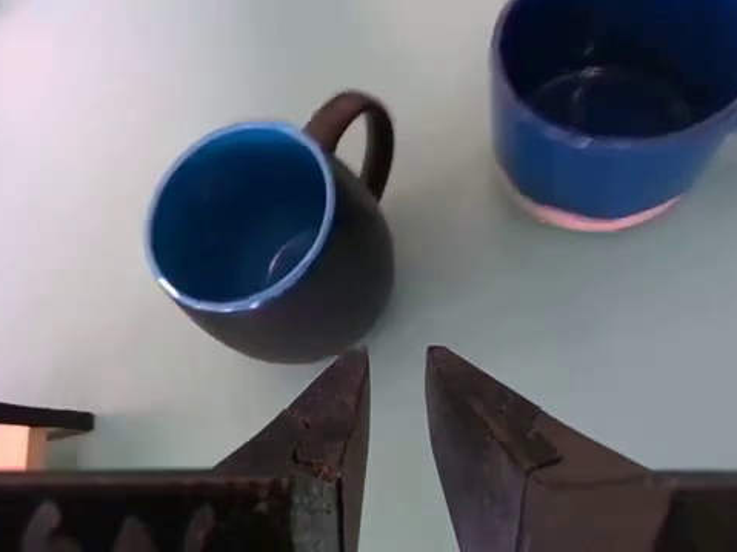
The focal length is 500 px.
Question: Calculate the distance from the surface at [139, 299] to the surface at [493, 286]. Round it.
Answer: It comes to 23cm.

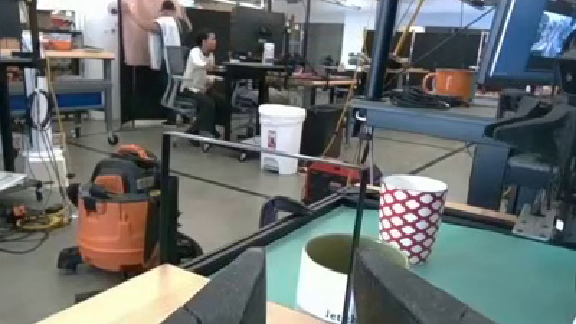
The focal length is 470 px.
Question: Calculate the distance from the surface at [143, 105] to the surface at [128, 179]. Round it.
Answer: It comes to 272cm.

